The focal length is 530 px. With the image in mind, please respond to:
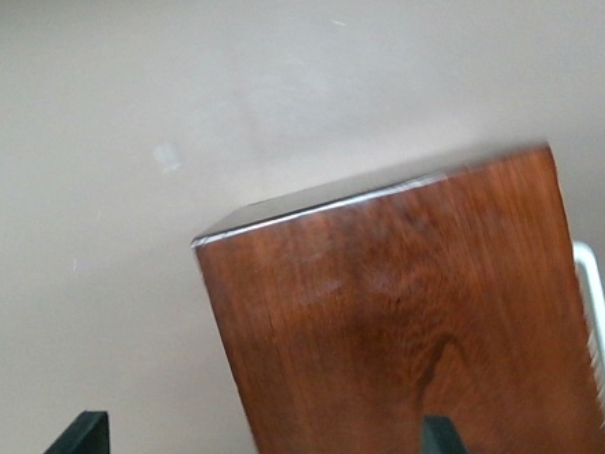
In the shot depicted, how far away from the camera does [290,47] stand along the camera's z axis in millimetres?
550

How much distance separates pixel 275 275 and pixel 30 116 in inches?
14.65

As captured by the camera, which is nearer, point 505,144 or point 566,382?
point 566,382

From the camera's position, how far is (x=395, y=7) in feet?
1.775

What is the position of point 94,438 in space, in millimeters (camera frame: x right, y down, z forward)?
(-55, 56, 140)

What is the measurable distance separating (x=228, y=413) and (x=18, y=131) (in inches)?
15.43

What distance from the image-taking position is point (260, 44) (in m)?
0.551

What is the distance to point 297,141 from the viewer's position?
564mm

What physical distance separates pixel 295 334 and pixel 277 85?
288mm

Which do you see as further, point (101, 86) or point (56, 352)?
point (56, 352)

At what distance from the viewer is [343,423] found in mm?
386

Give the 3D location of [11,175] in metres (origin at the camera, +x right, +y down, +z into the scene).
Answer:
(-0.322, -0.057, 0.580)

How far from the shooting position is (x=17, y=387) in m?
0.616

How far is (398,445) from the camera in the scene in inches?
15.24

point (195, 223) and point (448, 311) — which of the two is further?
point (195, 223)

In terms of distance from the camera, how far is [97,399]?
2.012ft

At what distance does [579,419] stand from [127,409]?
1.550 feet
